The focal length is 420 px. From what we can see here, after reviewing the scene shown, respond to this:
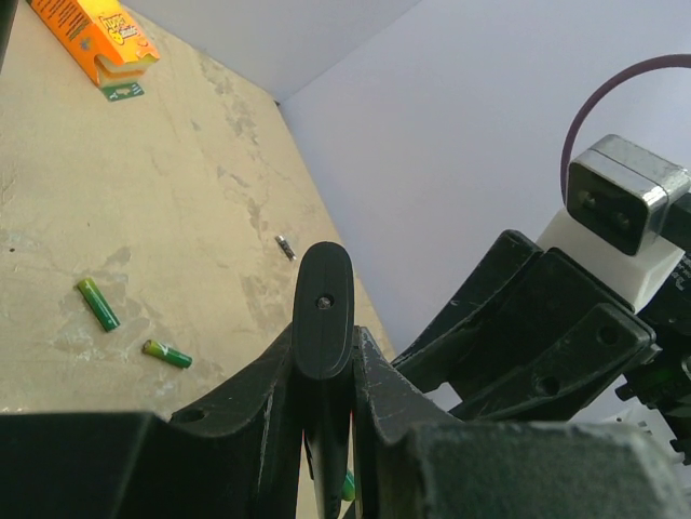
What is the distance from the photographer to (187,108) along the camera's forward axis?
57.6cm

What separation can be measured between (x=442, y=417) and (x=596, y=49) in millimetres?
876

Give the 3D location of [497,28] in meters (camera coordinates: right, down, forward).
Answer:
(0.276, -0.446, 0.794)

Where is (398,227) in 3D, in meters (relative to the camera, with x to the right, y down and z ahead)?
(0.095, -0.072, 0.865)

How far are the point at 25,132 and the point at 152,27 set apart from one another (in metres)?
0.348

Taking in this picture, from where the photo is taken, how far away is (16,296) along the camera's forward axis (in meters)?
0.275

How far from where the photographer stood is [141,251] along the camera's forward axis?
38.8 cm

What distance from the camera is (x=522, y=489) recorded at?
0.030m

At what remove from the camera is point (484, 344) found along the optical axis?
224 millimetres

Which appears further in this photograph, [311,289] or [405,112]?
[405,112]

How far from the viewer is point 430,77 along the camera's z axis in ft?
2.761

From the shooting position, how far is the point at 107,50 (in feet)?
1.365

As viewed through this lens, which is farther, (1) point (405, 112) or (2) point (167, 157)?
(1) point (405, 112)

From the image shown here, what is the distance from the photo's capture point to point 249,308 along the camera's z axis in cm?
49.2

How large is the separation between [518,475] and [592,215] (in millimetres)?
190

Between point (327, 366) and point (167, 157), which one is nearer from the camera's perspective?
point (327, 366)

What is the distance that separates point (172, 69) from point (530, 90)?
0.615 metres

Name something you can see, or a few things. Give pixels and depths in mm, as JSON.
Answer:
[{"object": "black remote control", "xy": [323, 314], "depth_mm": 99}]
